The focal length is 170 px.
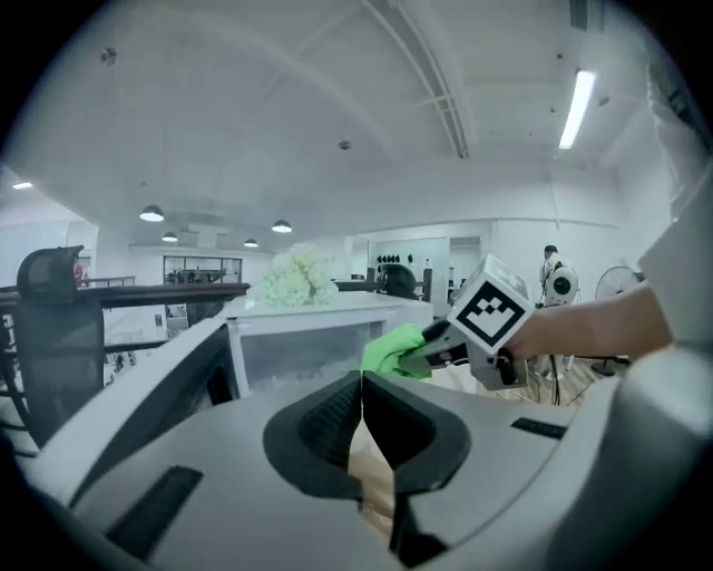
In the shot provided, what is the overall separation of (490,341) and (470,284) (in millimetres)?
62

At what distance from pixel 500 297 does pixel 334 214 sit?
14.561 ft

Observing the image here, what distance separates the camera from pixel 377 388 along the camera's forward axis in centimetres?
8.9

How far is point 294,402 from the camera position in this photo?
0.219ft

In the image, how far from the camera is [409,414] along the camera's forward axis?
0.209ft

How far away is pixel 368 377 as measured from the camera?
3.84 inches

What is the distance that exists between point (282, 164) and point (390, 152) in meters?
2.21

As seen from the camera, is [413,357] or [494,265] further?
[413,357]

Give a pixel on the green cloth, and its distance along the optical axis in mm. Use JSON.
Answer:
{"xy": [390, 351], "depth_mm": 245}

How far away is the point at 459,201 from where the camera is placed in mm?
2619

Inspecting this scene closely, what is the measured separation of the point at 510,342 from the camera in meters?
0.15

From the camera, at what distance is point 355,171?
332.7 cm

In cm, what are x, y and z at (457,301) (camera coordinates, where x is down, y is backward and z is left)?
(1.6, -15.6, -10.0)

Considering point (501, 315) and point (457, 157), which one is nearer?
point (501, 315)

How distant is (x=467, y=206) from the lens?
8.413 ft

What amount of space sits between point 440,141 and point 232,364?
12.529 feet

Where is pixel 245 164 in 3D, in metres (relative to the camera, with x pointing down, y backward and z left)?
(-2.480, -2.611, 2.308)
